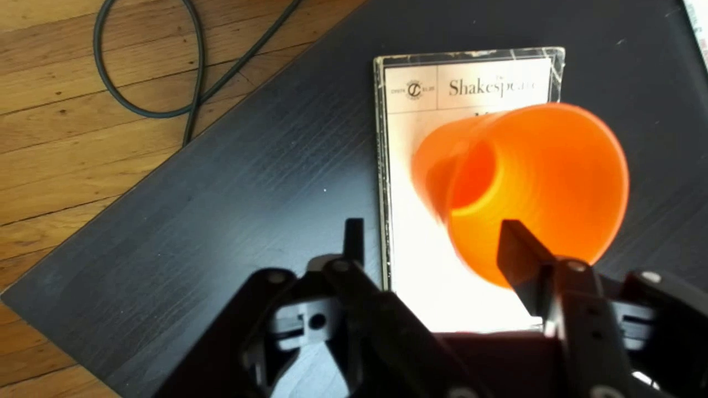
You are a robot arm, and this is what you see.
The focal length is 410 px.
Can you tell how far the book at <411, 249> is from the camera? (in metres)

0.259 metres.

Judging by depth only, is the cup at <553, 160> nearer to the viewer than the surface at <439, 305>?

Yes.

Give me the direct distance from the surface at <168, 50> to the cup at <553, 160>. (in metres)

0.742 metres.

At what distance from the camera does the surface at <424, 17> appear? (in metres)

0.235 metres.

How far do you reckon the surface at <117, 302> is from the book at <411, 249>? (in metres)

0.180 metres.

